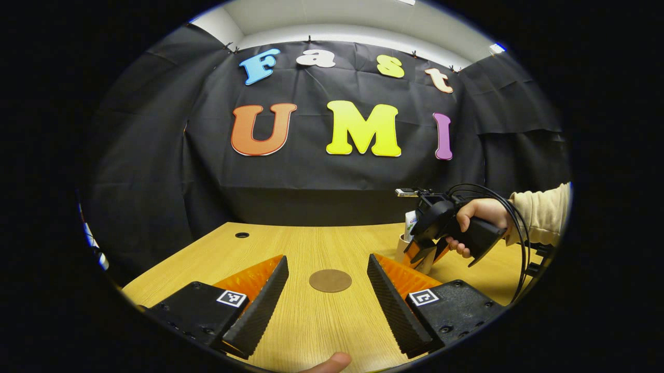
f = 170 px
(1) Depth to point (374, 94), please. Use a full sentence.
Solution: The z-distance from the camera to point (374, 94) is 70 cm.
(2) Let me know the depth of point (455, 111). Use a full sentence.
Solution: The camera sees point (455, 111) at a depth of 73 cm.
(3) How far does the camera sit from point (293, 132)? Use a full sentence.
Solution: Along the camera's viewing axis, point (293, 132) is 65 cm out.
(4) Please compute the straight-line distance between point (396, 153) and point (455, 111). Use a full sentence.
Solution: The distance of point (396, 153) from point (455, 111) is about 65 cm.
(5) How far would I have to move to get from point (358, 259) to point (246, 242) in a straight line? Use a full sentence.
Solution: Between point (358, 259) and point (246, 242), the distance is 34 cm.
